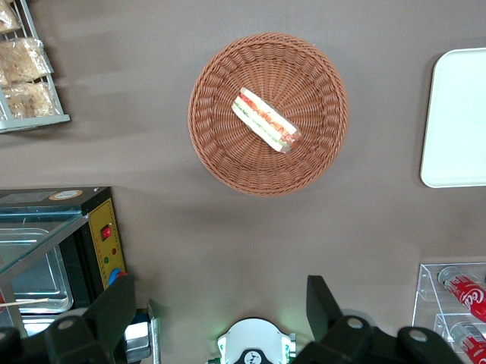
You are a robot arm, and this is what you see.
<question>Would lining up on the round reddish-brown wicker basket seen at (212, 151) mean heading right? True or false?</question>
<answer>false</answer>
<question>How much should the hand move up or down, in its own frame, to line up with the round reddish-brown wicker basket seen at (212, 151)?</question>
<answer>up by 5.0 centimetres</answer>
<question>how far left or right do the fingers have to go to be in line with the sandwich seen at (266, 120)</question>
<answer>right by 5.0 centimetres</answer>
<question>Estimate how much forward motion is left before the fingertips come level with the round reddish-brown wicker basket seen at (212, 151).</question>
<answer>~43.6 centimetres</answer>
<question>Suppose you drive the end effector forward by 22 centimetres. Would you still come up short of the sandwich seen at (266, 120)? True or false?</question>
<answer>true</answer>
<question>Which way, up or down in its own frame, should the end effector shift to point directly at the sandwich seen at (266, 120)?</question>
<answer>up</answer>
